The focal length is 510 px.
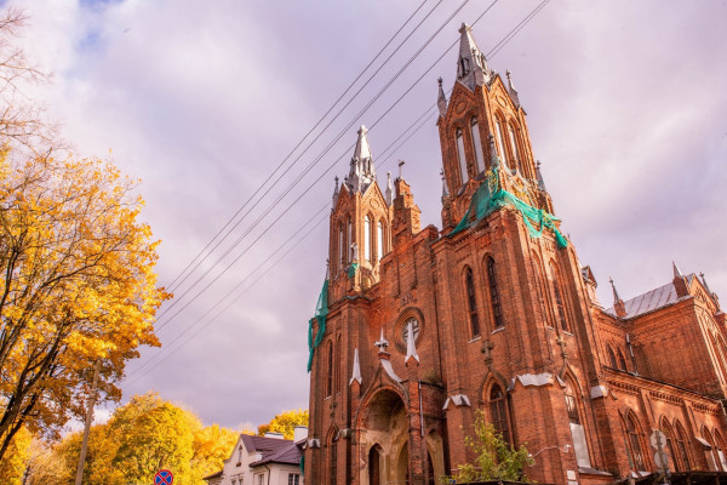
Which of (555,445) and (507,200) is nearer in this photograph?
(555,445)

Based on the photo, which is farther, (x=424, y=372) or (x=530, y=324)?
(x=424, y=372)

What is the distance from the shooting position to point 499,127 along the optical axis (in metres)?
29.1

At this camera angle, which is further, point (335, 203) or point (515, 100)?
point (335, 203)

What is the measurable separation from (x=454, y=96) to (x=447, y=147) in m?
3.54

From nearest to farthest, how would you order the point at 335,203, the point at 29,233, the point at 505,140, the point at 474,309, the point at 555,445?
the point at 29,233 < the point at 555,445 < the point at 474,309 < the point at 505,140 < the point at 335,203

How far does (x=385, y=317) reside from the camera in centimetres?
2850

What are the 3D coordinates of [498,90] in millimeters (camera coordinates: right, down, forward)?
(8087, -9102, 30531)

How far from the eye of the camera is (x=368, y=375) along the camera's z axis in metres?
27.9

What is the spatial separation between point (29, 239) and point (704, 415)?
34898 millimetres

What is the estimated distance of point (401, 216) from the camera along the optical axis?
29688 millimetres

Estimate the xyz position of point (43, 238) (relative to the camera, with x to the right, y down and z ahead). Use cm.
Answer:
(-777, -10, 1237)

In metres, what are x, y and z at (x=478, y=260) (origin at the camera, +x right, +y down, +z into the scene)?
(5.28, 0.81, 23.53)

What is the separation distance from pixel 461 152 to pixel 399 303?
949 cm

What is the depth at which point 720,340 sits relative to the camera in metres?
37.4

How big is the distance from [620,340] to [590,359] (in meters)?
18.1

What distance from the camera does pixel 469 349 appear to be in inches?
875

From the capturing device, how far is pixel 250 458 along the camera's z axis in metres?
37.0

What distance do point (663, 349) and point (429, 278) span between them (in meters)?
21.3

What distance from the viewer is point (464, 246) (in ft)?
80.5

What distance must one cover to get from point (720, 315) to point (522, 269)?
88.3 feet

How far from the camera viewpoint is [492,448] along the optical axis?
60.7ft

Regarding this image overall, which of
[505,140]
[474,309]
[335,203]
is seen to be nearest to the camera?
[474,309]
